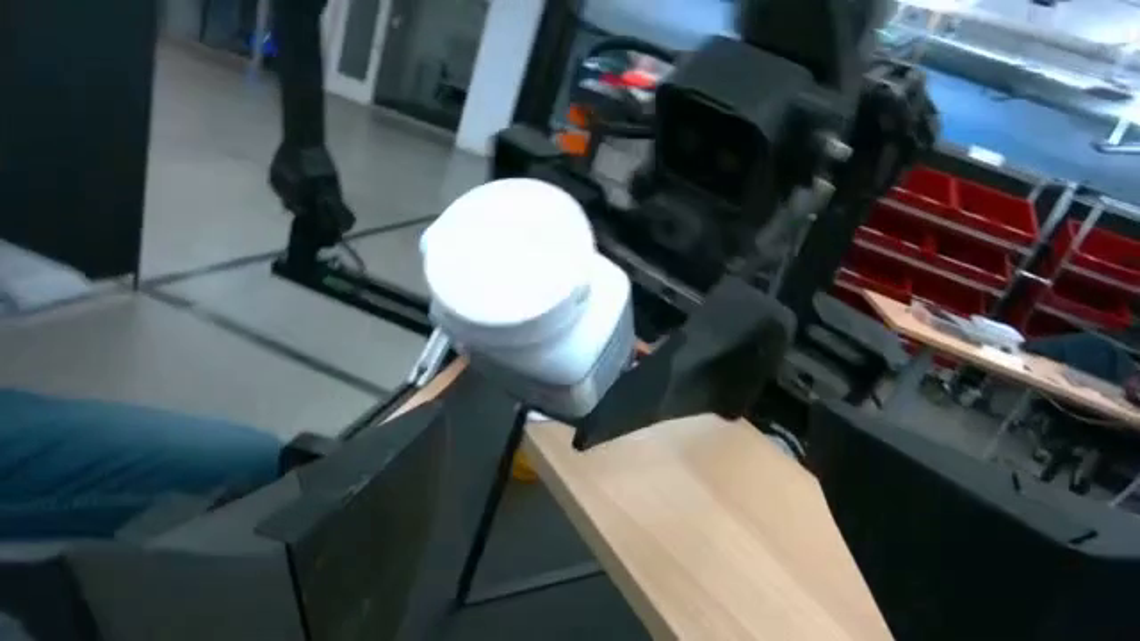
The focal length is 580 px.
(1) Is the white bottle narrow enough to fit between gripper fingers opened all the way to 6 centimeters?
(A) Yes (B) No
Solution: A
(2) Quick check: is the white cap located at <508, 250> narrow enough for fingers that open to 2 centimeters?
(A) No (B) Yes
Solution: A
